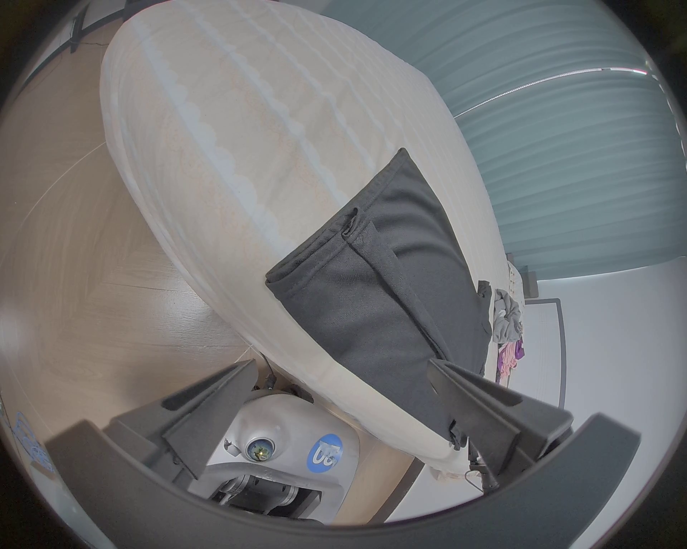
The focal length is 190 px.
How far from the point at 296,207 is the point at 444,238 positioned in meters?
0.266

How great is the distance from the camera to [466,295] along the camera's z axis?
0.345m

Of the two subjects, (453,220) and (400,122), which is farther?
(453,220)

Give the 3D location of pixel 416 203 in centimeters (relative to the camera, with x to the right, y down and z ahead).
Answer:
(10.7, -10.3, 24.7)

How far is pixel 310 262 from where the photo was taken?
0.448 feet

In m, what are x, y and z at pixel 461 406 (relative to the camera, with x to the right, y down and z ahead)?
(0.050, 0.056, 0.060)

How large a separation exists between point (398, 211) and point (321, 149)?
0.372 feet

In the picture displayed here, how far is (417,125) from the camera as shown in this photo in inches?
13.27

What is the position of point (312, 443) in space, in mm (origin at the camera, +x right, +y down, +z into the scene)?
(-57, 319, 273)

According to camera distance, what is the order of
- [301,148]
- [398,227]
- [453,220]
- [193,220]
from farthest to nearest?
1. [453,220]
2. [398,227]
3. [301,148]
4. [193,220]

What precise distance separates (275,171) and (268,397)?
1.159ft

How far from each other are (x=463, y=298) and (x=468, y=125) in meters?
1.511

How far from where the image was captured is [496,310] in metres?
0.581

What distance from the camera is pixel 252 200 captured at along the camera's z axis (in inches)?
4.64

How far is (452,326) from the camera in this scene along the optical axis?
0.938ft

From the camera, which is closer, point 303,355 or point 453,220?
point 303,355

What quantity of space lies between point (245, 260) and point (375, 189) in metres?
0.154

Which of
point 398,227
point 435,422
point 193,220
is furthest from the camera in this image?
point 435,422

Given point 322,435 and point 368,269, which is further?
point 322,435

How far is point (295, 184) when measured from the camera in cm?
13.9

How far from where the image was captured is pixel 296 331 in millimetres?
141

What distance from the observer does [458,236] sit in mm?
375

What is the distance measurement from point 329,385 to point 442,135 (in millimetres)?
748
